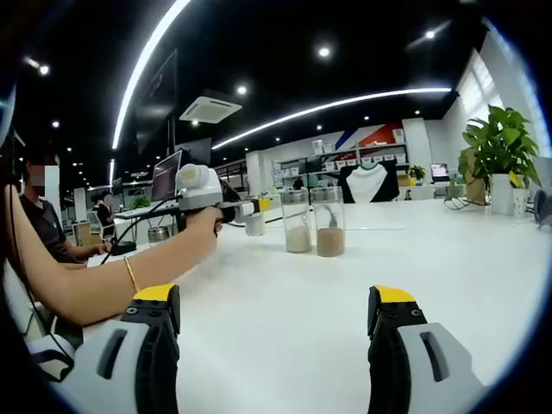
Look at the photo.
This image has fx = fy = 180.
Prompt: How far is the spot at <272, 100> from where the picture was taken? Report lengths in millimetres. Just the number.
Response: 3436

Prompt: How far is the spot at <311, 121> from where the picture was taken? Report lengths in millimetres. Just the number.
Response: 4873

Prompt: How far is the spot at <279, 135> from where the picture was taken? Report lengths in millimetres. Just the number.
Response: 5519

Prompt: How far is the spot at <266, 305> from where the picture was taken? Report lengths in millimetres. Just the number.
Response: 190

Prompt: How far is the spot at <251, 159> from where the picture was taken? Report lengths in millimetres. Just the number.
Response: 5684

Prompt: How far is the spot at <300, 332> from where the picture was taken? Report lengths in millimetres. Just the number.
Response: 138

